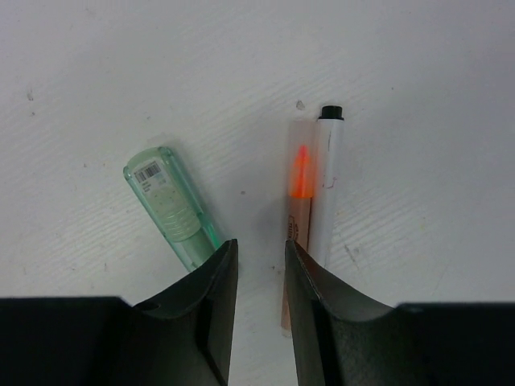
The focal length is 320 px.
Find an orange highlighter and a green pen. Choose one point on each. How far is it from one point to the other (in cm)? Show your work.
Orange highlighter: at (301, 184), depth ≈ 16.6 cm
Green pen: at (154, 173), depth ≈ 16.0 cm
Offset across the image ≈ 7.5 cm
Depth offset = 16.6 − 16.0 = 0.6 cm
Total distance = √(offset across the image² + depth offset²) = √(7.5² + 0.6²) = 7.5 cm
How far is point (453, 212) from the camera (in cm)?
17.3
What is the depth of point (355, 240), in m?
0.18
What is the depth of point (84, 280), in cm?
18.3
